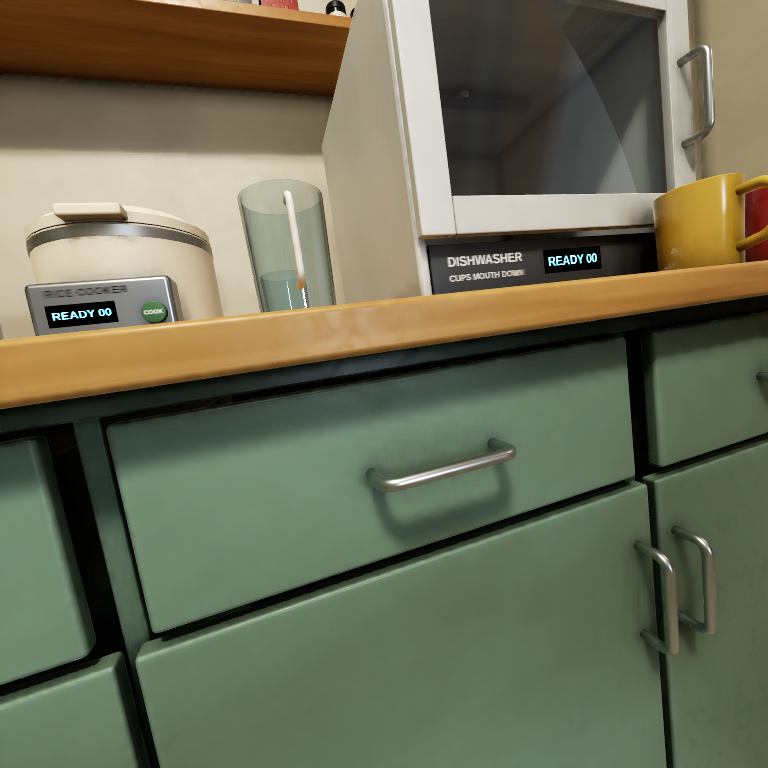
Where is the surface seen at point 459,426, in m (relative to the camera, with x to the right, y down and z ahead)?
(0.063, 0.036, 0.298)

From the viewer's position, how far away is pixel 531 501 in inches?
12.82

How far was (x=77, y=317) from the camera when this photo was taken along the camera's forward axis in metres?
0.36

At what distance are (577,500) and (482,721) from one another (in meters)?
0.22

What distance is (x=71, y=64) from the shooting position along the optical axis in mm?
653

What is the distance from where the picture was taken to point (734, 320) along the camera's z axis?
398 millimetres

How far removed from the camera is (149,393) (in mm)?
243

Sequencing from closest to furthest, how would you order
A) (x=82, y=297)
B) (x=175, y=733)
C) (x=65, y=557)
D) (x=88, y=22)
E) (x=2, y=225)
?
(x=65, y=557) → (x=175, y=733) → (x=82, y=297) → (x=88, y=22) → (x=2, y=225)

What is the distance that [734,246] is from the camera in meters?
0.38

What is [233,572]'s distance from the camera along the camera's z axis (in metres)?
0.25

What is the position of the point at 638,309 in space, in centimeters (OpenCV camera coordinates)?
(22.1, -6.5, 30.9)

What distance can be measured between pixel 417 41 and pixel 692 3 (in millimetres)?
1549

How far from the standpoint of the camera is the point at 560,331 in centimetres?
34.6

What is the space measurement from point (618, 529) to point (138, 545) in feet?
1.37

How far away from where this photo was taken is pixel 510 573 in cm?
32.0

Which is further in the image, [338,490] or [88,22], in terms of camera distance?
[88,22]

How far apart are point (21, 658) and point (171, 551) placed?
0.320ft

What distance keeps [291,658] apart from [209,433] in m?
0.18

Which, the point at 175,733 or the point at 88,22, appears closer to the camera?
the point at 175,733

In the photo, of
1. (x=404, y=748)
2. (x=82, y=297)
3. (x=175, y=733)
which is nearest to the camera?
(x=175, y=733)

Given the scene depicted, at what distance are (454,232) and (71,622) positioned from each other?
1.439ft

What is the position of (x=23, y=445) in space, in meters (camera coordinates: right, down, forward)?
(-0.213, 0.036, 0.210)

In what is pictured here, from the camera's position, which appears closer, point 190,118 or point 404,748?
point 404,748
